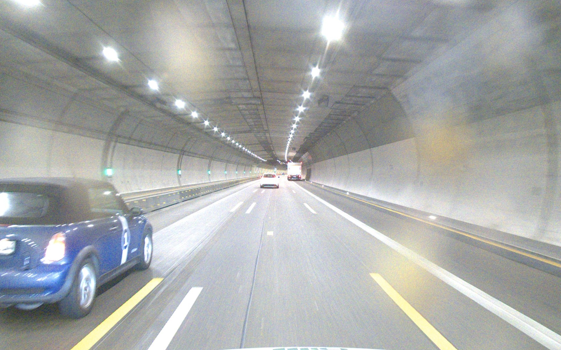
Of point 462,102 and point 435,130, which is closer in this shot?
point 462,102

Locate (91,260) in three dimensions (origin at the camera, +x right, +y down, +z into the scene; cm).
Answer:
(-204, 88, 514)

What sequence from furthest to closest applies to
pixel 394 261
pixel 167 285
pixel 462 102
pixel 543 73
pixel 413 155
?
pixel 413 155 > pixel 462 102 > pixel 543 73 > pixel 394 261 > pixel 167 285

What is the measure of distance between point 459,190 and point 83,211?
1343cm

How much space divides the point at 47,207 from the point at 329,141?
1722 inches

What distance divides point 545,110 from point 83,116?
19.0m

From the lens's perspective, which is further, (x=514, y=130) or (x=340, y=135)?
(x=340, y=135)

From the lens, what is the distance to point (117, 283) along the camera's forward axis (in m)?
6.16

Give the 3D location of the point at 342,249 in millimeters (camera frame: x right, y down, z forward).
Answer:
(1272, 1444, 9686)

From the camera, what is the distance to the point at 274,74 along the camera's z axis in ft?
62.0

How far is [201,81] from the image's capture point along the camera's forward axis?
20.4 m

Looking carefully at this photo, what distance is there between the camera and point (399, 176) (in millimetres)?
23678

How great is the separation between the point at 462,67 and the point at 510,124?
2.21 meters

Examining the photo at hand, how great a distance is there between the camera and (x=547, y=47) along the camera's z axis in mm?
9797

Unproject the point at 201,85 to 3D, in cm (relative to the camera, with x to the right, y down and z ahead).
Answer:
(-351, -382, 2128)

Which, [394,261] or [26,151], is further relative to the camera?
[26,151]

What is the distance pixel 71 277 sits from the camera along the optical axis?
4708mm

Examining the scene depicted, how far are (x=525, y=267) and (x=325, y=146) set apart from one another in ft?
147

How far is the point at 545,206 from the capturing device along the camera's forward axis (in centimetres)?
1071

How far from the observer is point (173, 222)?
1439 centimetres

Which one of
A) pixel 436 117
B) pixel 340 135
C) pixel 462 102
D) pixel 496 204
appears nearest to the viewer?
pixel 496 204

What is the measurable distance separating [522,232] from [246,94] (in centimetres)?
1585

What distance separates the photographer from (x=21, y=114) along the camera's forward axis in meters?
17.1
